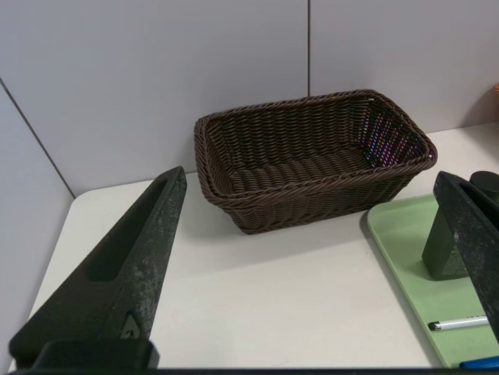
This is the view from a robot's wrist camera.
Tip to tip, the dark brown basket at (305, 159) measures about 0.293 metres.
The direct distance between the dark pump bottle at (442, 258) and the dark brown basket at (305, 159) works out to 0.274 metres.
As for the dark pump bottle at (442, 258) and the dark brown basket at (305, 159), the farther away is the dark brown basket.
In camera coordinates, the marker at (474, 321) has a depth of 0.343 metres.
